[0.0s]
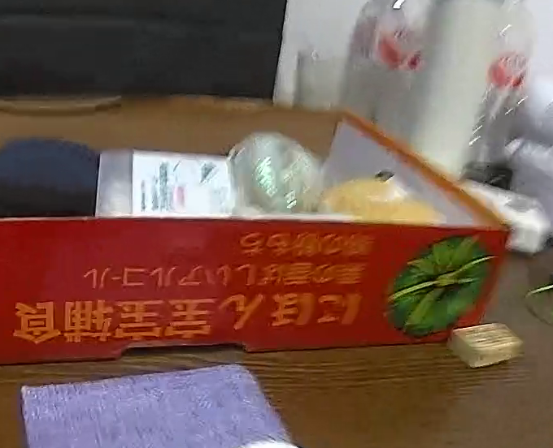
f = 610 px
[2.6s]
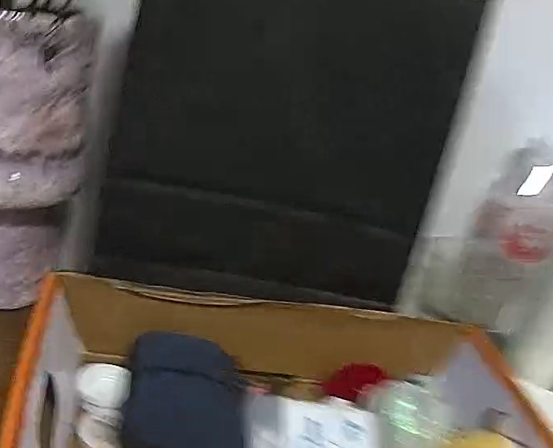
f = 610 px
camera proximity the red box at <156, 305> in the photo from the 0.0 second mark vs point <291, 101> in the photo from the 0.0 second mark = the red box at <156, 305> in the photo from the 0.0 second mark
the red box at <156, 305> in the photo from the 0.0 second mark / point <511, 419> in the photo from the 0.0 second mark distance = 17.6 centimetres
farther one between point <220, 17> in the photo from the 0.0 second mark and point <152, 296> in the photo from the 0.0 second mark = point <220, 17> in the photo from the 0.0 second mark
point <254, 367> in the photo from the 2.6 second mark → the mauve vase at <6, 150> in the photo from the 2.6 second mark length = 25.3 centimetres
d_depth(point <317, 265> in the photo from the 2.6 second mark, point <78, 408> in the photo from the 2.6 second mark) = 11.4 centimetres
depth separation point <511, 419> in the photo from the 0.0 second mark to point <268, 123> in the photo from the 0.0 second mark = 21.9 centimetres
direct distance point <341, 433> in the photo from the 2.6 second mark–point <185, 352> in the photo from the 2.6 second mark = 11.6 centimetres
